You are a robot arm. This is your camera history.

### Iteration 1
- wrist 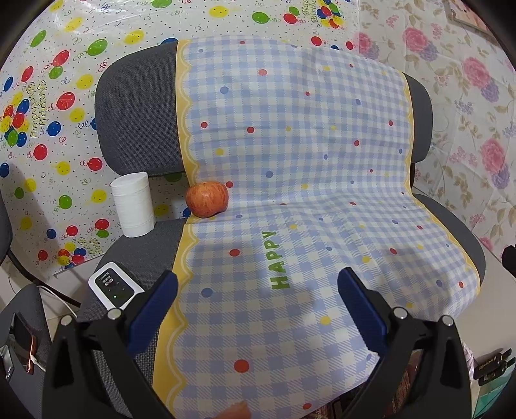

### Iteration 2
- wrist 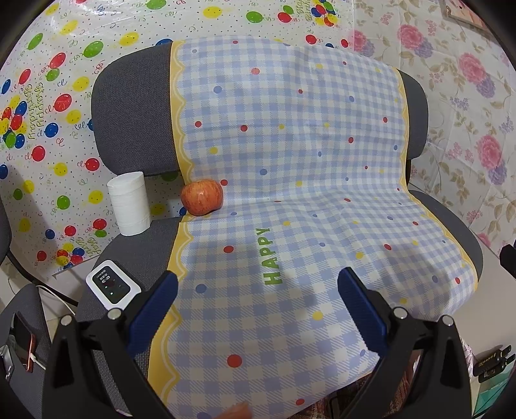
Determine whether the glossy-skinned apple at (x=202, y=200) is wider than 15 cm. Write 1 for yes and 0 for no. 0
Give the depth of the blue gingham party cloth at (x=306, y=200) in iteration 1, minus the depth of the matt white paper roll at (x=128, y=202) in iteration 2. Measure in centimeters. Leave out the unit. 12.9
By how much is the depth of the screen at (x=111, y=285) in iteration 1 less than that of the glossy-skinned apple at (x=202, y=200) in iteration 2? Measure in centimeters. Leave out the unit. 14.0
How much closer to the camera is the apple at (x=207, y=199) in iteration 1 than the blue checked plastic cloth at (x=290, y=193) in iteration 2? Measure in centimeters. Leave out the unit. 9.3
